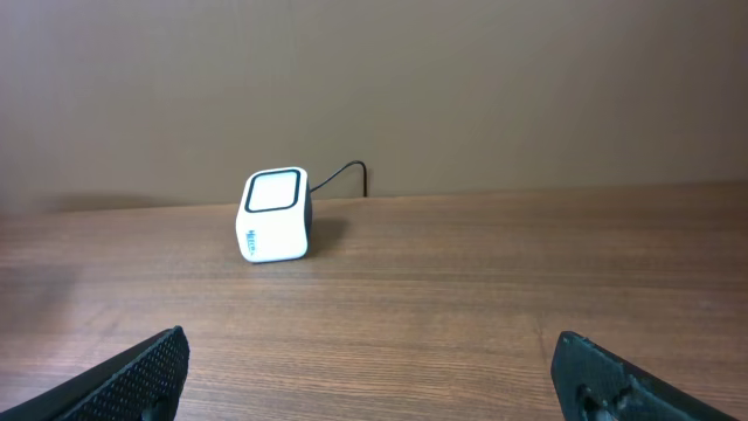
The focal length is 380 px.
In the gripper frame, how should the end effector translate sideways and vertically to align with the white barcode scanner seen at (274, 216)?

Left by 12.5 cm and down by 13.7 cm

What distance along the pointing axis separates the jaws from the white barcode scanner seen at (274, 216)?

36.2 cm

